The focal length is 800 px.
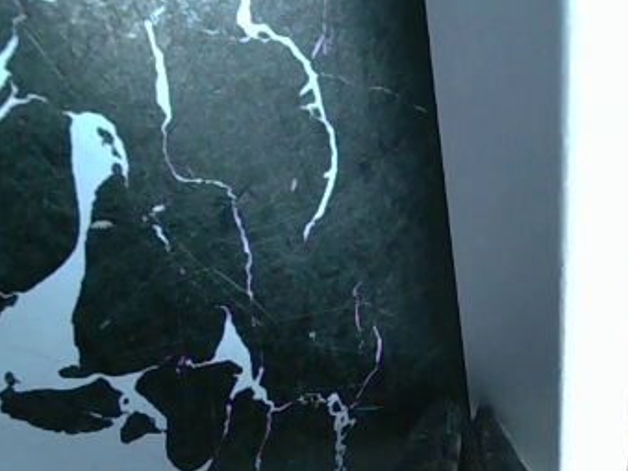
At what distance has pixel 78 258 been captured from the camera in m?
0.095

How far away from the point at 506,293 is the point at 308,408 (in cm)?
3.6

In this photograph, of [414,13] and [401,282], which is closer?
[414,13]

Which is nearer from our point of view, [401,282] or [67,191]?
[67,191]

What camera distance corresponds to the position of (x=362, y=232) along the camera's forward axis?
115 mm

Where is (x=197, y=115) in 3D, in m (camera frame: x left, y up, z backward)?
(0.012, 0.013, -0.095)

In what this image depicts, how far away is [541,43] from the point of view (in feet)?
0.284

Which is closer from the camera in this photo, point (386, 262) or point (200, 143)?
point (200, 143)

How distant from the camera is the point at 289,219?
107 millimetres

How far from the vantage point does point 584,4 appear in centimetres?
8.2

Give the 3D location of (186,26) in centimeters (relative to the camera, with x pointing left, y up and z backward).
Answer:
(1.3, 2.1, -9.0)

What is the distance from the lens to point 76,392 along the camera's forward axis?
0.103 m

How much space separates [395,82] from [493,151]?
1.6cm

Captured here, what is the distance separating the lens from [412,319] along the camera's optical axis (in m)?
0.129

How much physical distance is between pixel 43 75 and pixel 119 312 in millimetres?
29

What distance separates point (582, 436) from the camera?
124 millimetres

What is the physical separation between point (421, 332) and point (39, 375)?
5.9 centimetres

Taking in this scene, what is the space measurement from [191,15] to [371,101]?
26 mm

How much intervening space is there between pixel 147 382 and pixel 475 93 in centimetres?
5.6

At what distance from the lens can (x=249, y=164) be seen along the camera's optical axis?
0.101m

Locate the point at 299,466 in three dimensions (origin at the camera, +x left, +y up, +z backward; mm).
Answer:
(2, -38, -131)
